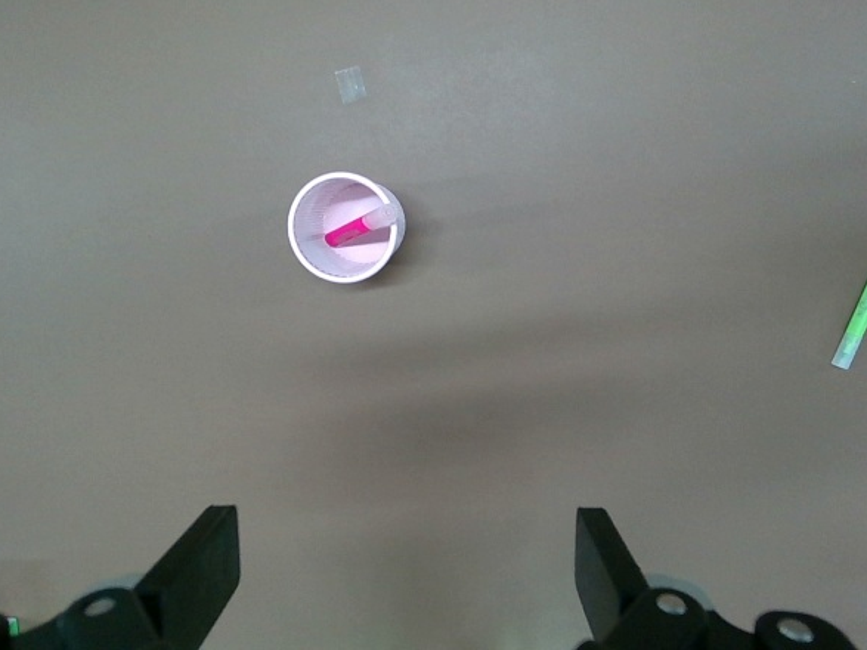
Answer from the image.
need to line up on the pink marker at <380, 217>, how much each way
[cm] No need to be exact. 4 cm left, 10 cm up.
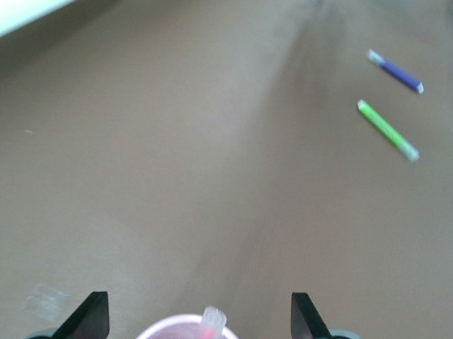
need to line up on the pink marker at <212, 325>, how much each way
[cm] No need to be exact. 0 cm right, 4 cm down.
